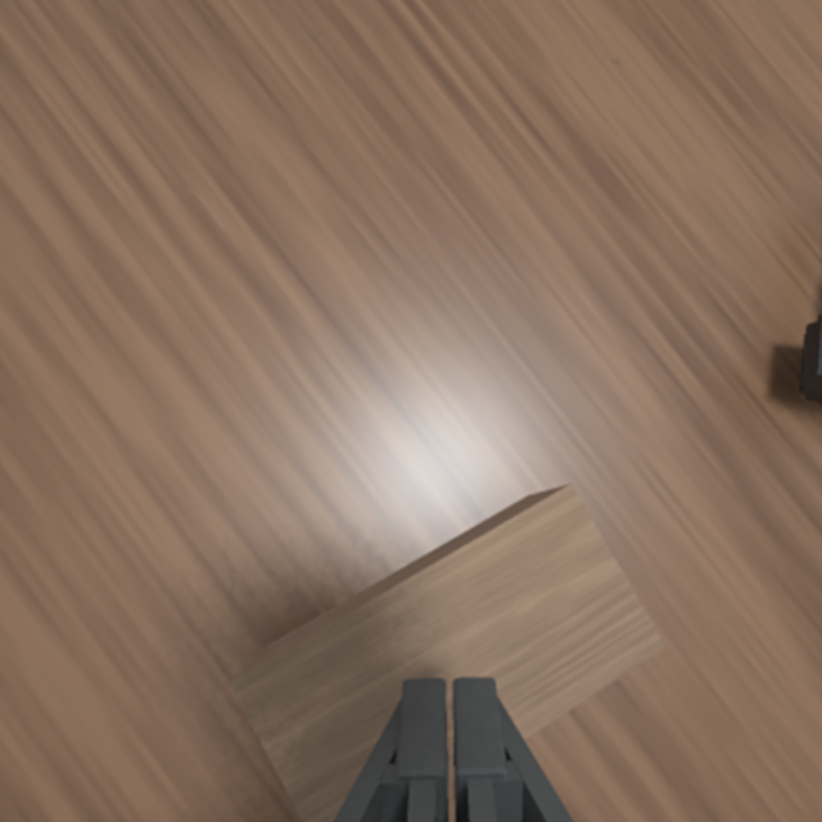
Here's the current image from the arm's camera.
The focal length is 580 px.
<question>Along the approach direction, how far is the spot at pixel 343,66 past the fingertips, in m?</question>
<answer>0.149 meters.</answer>
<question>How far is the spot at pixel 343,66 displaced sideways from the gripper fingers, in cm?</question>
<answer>Left: 3.4 centimeters.</answer>
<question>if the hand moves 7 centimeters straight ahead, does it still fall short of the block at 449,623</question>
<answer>Nope.</answer>
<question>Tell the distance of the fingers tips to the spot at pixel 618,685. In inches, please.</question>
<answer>4.0 inches.</answer>
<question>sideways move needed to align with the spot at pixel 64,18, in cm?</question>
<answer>Left: 12.1 centimeters.</answer>
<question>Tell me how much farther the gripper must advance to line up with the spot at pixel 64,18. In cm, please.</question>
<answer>14.5 centimeters.</answer>
